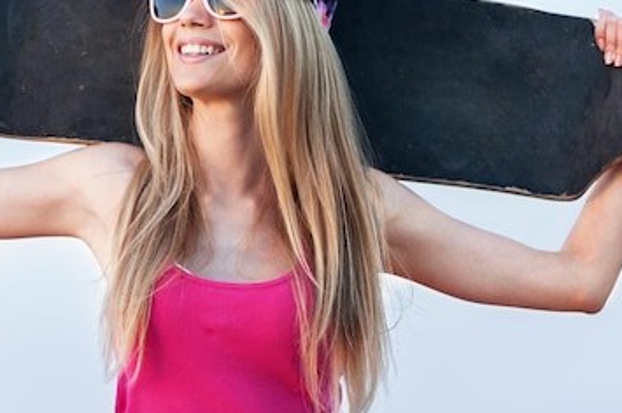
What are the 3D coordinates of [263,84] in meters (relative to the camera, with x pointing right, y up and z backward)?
(-0.09, 0.22, -3.26)

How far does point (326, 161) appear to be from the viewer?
335 centimetres

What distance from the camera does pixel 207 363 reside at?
10.1 ft

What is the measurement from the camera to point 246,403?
10.2 ft

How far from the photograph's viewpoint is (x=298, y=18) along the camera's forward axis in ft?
10.9

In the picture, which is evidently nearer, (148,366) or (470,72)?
(148,366)

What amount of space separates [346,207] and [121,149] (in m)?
0.44

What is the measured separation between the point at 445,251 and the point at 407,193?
0.14 m

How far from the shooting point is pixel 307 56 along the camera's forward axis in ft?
10.9

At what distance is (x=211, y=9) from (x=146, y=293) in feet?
1.77

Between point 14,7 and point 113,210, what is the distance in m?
0.53

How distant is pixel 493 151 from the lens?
3.73 metres

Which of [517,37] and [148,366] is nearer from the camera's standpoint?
[148,366]

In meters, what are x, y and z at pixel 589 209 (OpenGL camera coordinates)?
(0.55, -0.01, -3.62)

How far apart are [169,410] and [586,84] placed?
1.20 m

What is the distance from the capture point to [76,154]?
133 inches

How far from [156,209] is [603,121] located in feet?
3.28

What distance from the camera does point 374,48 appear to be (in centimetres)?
369

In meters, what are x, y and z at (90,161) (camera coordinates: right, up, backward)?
(-0.41, 0.08, -3.37)

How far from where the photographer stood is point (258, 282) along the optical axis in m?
3.21
